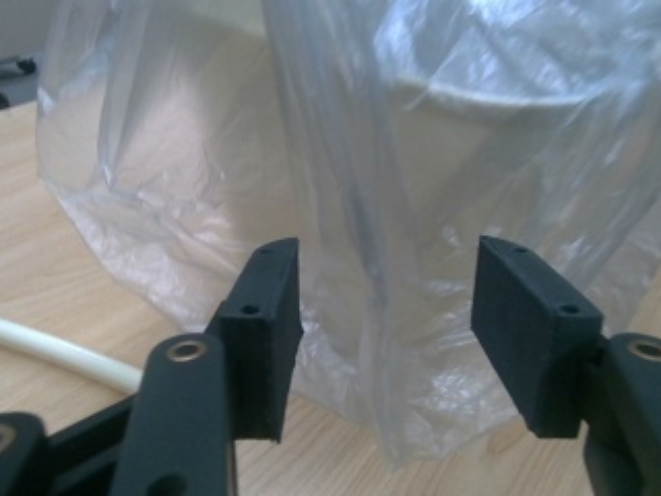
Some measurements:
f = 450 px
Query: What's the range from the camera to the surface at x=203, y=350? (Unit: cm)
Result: 6.9 cm
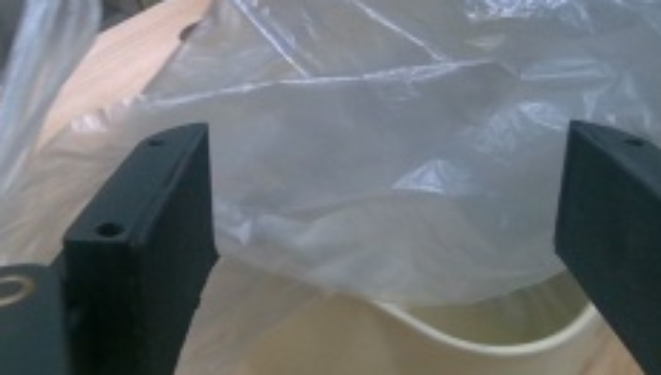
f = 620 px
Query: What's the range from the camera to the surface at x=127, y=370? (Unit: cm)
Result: 7.5 cm
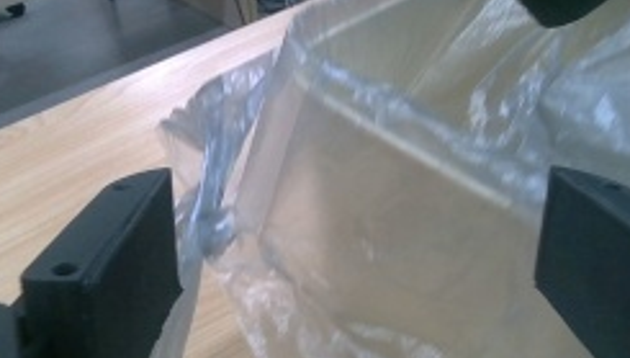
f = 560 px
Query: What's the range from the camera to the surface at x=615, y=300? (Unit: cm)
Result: 7.6 cm
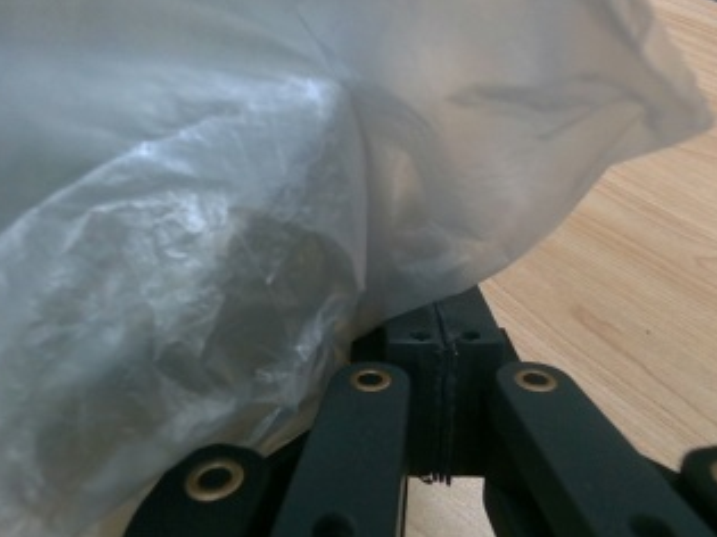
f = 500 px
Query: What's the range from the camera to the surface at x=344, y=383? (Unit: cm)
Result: 6.9 cm
